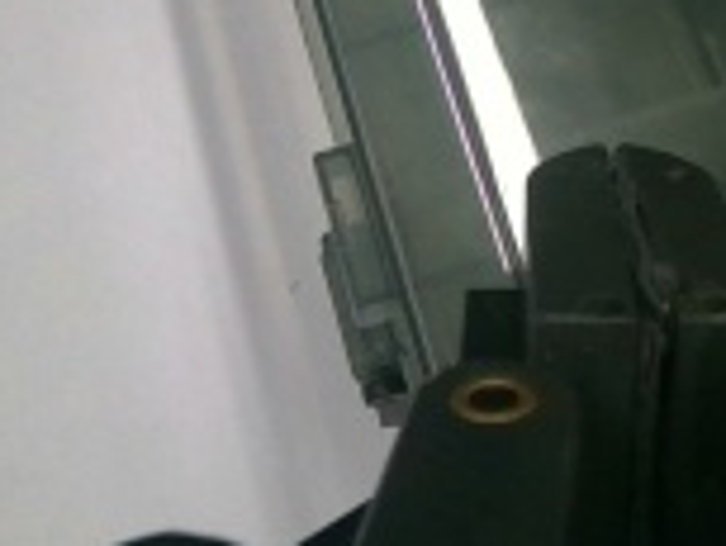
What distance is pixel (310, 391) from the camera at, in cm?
17.7 centimeters.
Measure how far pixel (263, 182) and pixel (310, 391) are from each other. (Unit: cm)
3.9 centimeters.
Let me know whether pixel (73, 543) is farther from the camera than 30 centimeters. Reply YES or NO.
NO.
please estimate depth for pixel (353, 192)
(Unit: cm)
14.3 centimeters.
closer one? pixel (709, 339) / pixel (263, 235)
Pixel (709, 339).
